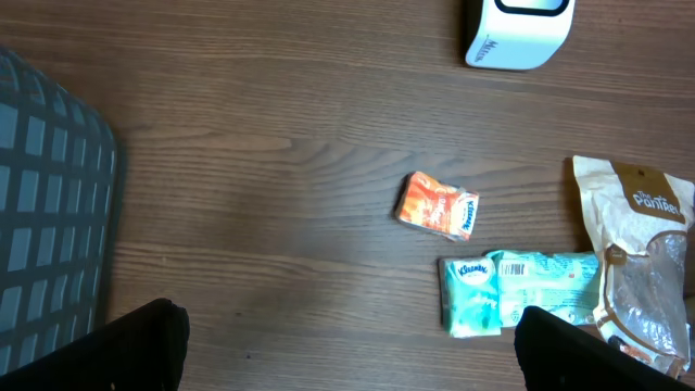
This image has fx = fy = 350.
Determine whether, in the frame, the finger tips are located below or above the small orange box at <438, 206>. below
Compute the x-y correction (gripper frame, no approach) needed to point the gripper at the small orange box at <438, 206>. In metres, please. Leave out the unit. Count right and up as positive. 0.088, -0.090
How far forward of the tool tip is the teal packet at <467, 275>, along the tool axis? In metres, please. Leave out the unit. 0.206
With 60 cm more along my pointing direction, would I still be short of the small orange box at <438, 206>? no
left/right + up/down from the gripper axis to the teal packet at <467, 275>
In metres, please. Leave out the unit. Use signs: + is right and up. 0.116, -0.149
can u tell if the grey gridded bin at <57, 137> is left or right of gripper left
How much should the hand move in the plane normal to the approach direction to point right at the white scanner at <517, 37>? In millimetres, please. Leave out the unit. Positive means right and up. 164, 62
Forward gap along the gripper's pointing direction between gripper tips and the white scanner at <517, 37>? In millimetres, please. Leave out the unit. 305
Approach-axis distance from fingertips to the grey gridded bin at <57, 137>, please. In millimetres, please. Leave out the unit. 162
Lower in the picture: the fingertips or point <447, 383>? point <447, 383>
